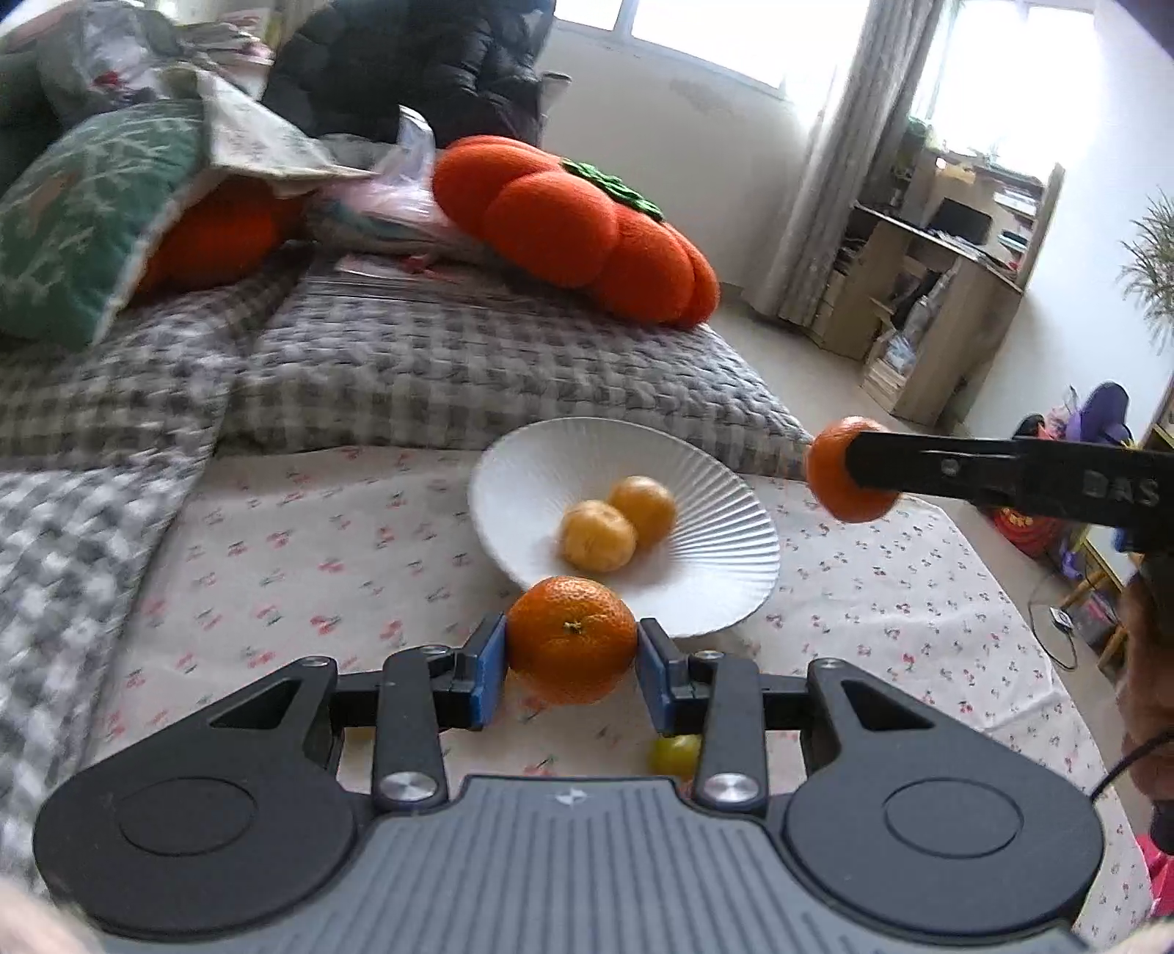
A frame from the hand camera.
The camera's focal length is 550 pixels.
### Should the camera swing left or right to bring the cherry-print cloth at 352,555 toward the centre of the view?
Left

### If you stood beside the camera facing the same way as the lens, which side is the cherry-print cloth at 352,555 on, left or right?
Left

